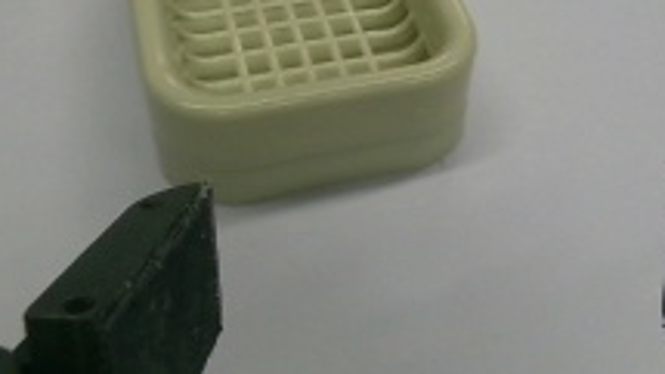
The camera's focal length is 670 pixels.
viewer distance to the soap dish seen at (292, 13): 19.8 centimeters
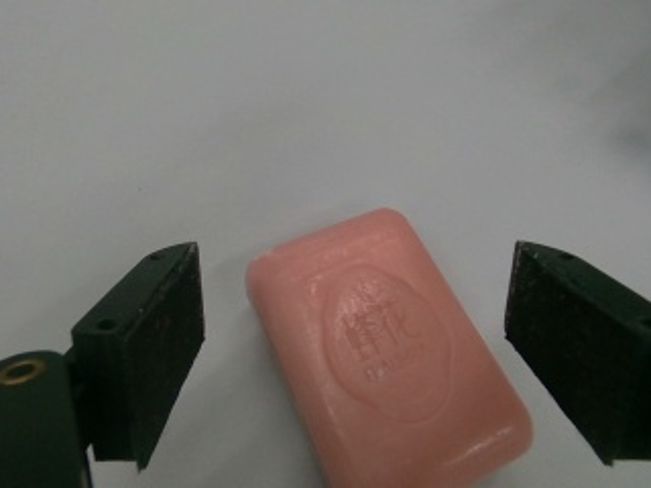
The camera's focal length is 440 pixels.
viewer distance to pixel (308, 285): 12.0 centimeters
